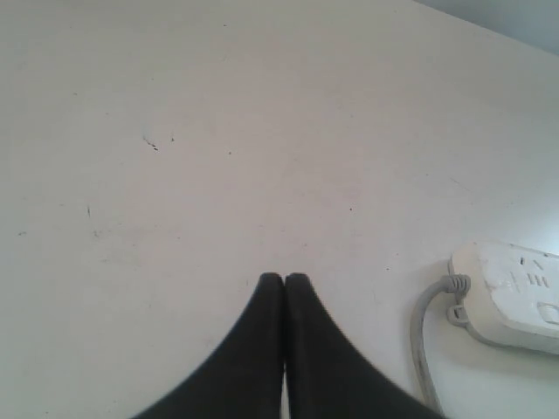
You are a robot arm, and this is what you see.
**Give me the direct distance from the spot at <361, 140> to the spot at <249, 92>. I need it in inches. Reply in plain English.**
Straight-line distance, the spot at <361, 140> to the spot at <249, 92>: 4.1 in.

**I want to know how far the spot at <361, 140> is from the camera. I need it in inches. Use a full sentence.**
Judging by eye, the spot at <361, 140> is 14.7 in from the camera.

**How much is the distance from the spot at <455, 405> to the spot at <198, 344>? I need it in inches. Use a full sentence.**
distance from the spot at <455, 405> to the spot at <198, 344> is roughly 5.7 in

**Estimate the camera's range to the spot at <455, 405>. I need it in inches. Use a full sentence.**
The camera sees the spot at <455, 405> at a depth of 9.4 in.

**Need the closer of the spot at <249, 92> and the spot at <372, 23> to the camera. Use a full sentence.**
Of the spot at <249, 92> and the spot at <372, 23>, the camera is closer to the spot at <249, 92>.

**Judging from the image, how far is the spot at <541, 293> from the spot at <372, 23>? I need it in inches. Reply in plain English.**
Straight-line distance, the spot at <541, 293> to the spot at <372, 23>: 15.3 in.

